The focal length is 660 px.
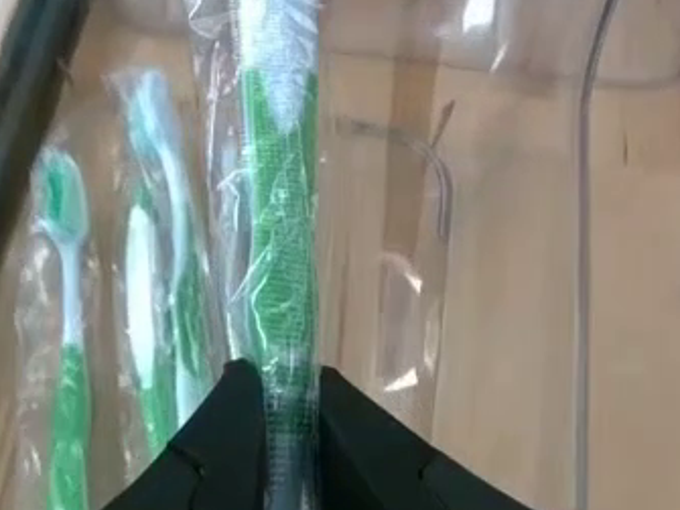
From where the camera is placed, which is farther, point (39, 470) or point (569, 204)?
point (569, 204)

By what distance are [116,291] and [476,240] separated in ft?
0.39

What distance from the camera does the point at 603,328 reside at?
21.8cm

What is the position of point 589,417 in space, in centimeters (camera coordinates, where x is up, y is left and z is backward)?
(-4.8, -7.3, -20.6)

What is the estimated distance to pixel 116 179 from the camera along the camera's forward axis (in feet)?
0.68

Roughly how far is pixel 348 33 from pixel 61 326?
0.500 ft

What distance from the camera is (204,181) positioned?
0.21m

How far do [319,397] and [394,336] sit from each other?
0.12 m

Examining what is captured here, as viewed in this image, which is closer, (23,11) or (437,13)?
(23,11)

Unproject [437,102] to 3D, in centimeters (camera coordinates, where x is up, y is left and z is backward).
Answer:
(5.4, -3.3, -24.9)

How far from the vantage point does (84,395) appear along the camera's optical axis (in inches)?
7.18

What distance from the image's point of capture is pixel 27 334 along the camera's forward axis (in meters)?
0.19

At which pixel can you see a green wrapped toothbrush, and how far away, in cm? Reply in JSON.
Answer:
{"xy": [279, 208], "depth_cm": 10.9}

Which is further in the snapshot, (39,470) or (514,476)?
(514,476)

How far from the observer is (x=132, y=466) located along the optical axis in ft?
0.57

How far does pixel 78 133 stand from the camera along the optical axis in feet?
0.71

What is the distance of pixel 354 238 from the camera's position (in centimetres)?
22.2

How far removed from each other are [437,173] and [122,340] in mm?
120
